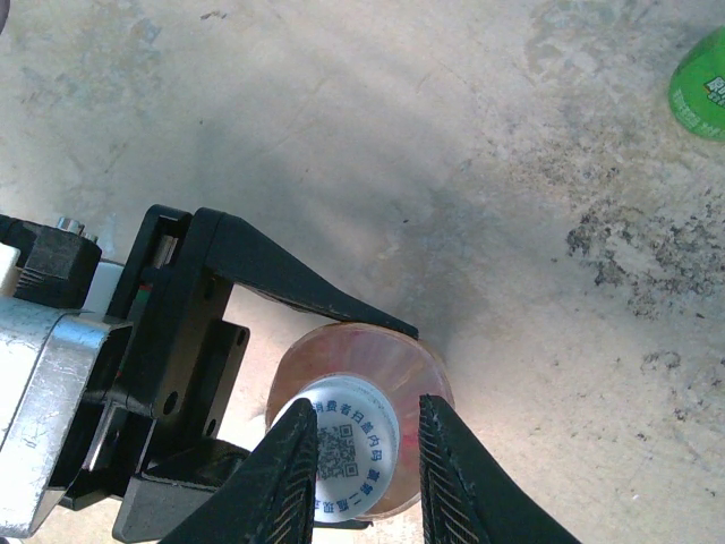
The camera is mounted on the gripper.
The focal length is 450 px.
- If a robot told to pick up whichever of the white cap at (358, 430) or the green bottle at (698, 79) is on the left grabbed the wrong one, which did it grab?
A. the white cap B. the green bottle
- B
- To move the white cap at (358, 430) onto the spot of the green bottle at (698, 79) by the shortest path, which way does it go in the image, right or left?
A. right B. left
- A
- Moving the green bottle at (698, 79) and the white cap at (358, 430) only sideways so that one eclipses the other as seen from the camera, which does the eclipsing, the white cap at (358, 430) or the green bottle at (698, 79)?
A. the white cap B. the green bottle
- A
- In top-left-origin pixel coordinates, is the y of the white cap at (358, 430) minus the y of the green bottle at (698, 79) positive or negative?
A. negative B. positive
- B
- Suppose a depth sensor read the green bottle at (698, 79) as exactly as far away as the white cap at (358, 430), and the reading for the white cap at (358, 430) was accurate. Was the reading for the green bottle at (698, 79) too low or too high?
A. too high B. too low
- B
